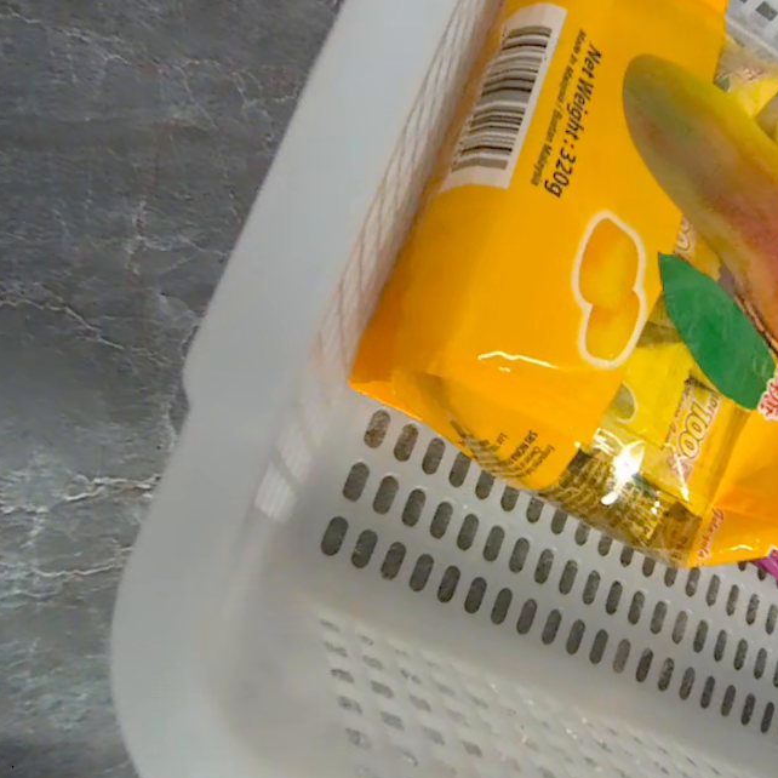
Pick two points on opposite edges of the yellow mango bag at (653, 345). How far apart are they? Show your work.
True size ≈ 13.5 cm
Edges: (583, 517), (772, 56)
Size in the image = √((772 - 583)² + (517 - 56)²) = 498 px
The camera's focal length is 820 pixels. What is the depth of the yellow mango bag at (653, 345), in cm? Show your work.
Distance from the camera = focal length · true size / size in the image = 820 · 13.5 / 498 = 22.2 cm
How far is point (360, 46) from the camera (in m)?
0.15
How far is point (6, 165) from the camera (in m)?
0.21
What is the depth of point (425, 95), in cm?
15.9
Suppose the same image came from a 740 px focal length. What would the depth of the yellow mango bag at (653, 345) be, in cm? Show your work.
Distance from the camera = focal length · true size / size in the image = 740 · 13.5 / 498 = 20.1 cm
